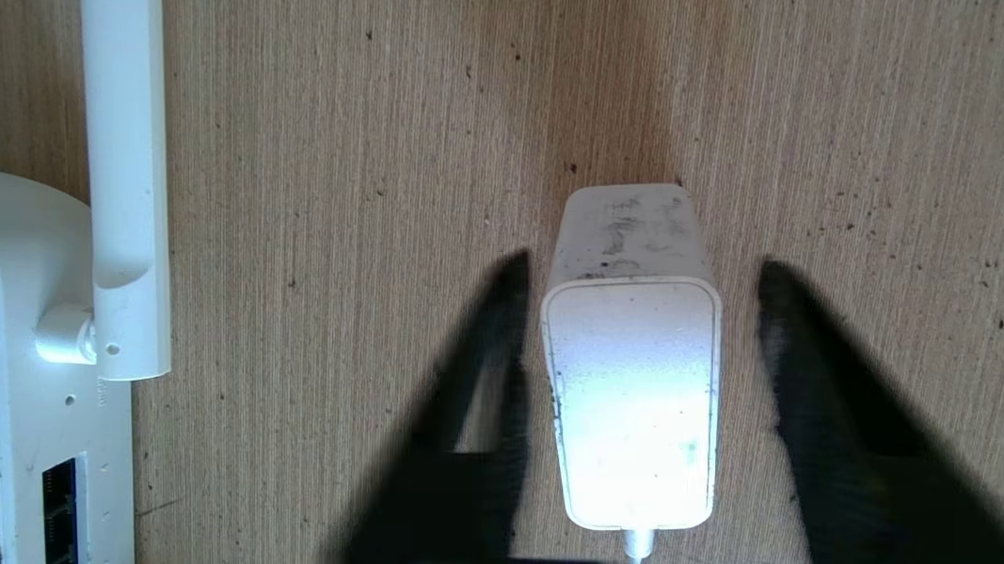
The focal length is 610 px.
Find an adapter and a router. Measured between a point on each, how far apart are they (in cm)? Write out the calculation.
Adapter: pixel (636, 392), depth ~ 9.8 cm
Router: pixel (48, 420), depth ~ 14.0 cm
Gap across the image ~ 13.3 cm
Depth gap = 14.0 - 9.8 = 4.2 cm
Distance = sqrt(gap across the image**2 + depth gap**2) = sqrt(13.3**2 + 4.2**2) = 13.9 cm
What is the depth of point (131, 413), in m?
0.16
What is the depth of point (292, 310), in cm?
15.8
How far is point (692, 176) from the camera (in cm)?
14.5
